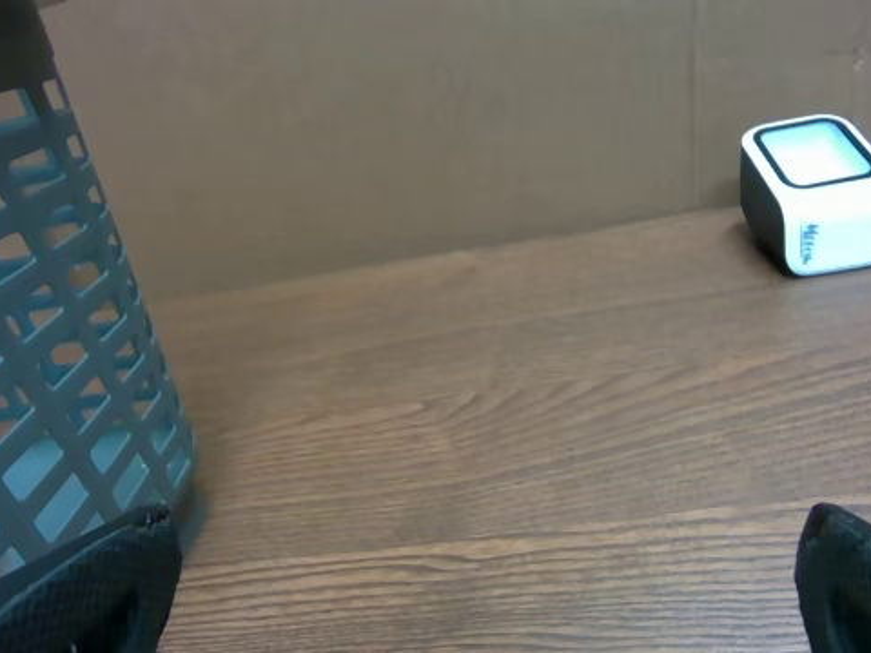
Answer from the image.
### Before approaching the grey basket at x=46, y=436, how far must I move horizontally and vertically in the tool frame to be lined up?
left: 15.3 cm and down: 5.3 cm

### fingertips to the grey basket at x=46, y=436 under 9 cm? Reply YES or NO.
NO

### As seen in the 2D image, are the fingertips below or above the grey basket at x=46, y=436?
below

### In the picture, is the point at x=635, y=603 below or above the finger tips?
below

